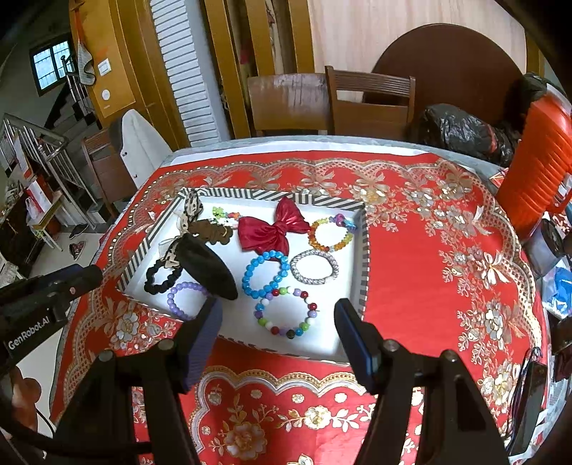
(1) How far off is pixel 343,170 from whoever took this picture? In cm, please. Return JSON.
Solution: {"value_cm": 42.4}
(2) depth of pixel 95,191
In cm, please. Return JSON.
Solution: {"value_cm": 168.5}
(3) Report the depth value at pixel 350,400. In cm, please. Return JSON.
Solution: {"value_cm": 17.9}
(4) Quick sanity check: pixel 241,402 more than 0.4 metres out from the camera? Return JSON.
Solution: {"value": false}
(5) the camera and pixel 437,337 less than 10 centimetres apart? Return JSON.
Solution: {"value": false}
